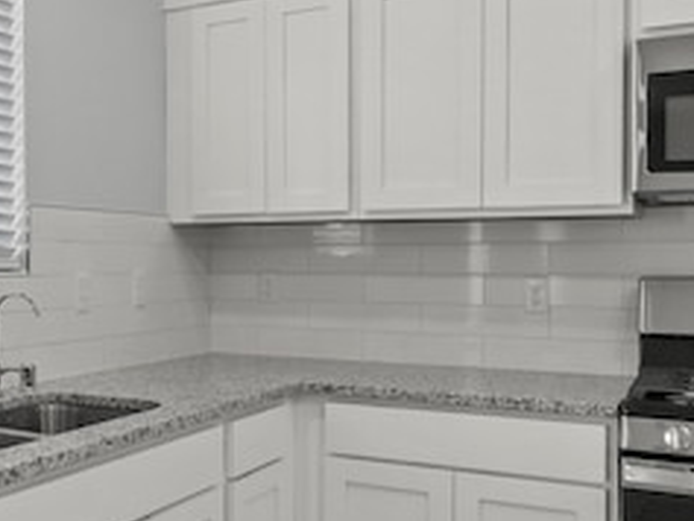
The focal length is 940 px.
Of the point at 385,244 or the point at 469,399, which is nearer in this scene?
the point at 469,399

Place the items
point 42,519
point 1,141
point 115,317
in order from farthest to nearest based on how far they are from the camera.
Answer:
point 115,317 → point 1,141 → point 42,519

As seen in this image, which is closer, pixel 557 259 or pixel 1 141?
pixel 1 141

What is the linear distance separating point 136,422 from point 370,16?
1.60m

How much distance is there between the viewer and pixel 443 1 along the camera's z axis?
9.73 ft

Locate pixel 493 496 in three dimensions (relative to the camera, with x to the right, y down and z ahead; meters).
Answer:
(0.36, 0.62, 2.63)

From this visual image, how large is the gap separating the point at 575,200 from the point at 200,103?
1.27m

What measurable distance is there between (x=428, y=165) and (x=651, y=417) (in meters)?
0.99

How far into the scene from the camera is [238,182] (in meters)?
3.24

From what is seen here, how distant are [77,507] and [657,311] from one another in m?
1.89

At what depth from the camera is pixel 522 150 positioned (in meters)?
2.91

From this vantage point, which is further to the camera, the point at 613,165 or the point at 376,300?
the point at 376,300

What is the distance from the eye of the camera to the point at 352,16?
3.07 metres

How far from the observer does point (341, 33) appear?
3076 millimetres

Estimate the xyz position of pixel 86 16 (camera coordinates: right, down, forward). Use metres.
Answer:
(-0.82, -0.77, 2.87)

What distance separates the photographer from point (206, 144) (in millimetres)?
3271

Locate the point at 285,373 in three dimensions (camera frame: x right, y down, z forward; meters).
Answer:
(-0.20, 0.35, 2.97)

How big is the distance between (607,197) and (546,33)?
0.50 m

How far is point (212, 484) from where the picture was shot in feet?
7.77

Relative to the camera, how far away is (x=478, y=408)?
2.64 m

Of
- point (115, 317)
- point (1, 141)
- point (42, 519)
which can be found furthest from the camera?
point (115, 317)

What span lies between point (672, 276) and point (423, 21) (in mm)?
1062

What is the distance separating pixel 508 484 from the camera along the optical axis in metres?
2.62
